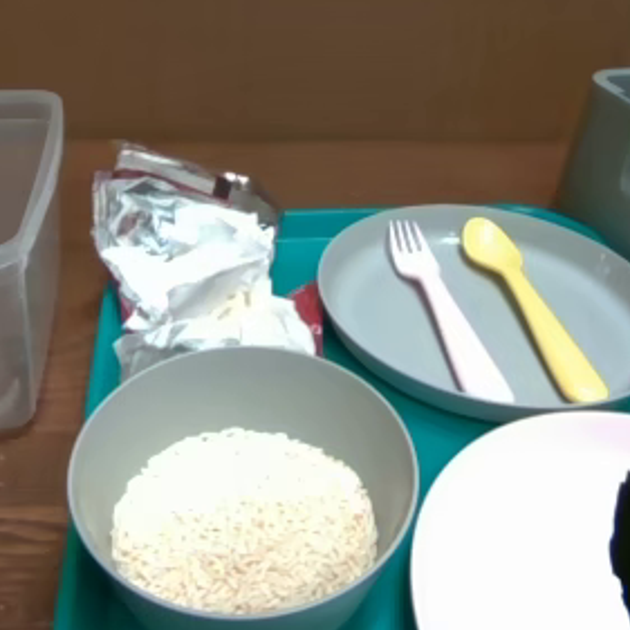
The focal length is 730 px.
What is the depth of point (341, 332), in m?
0.366
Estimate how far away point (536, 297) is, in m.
0.406
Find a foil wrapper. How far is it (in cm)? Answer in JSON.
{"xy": [187, 220], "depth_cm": 38.8}
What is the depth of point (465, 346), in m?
0.372
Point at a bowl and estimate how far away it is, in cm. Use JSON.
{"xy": [252, 388], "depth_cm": 30.3}
